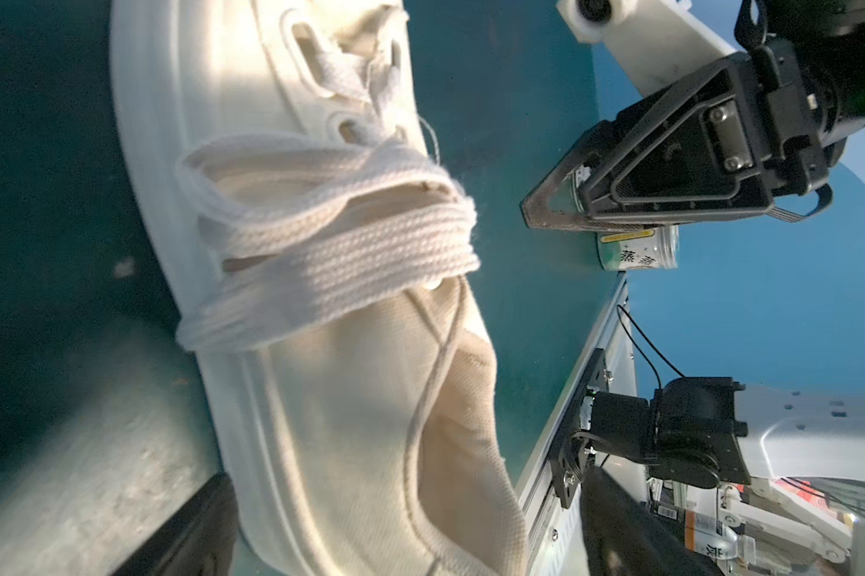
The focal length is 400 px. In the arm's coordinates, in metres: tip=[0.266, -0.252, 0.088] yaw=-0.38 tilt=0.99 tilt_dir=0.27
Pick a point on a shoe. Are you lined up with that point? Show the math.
Shoe: at (307, 221)
Spot straight below the gripper: (316, 443)
Offset right in the image ≈ -0.019 m
Offset up in the image ≈ 0.057 m
Image right, in the arm's axes = (cos(yaw), sin(yaw)) = (cos(-0.38), sin(-0.38)) = (0.929, -0.371)
Image up, in the arm's axes = (-sin(yaw), cos(yaw)) = (0.371, 0.929)
Move = offset right × image right + offset up × image up = -0.019 × (0.929, -0.371) + 0.057 × (0.371, 0.929) = (0.003, 0.060) m
Goal = tip + move = (0.266, -0.252) + (0.003, 0.060) = (0.269, -0.192) m
Length of the move = √(0.003² + 0.060²) = 0.060 m
Lined up (within 0.02 m)? 0.060 ≥ 0.02, so no
